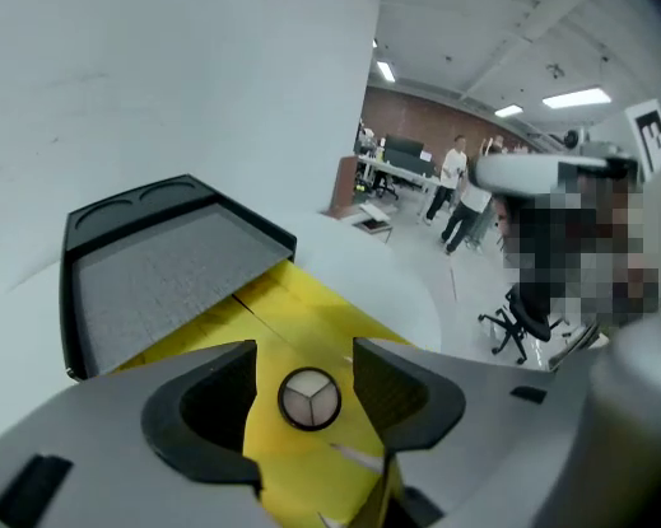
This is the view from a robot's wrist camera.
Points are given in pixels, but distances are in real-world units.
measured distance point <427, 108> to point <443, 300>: 3.9 m
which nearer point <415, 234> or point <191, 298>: Point <191, 298>
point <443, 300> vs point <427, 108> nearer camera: Point <443, 300>
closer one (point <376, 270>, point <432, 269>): Point <376, 270>
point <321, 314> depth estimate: 0.2 m
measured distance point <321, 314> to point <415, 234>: 2.5 m
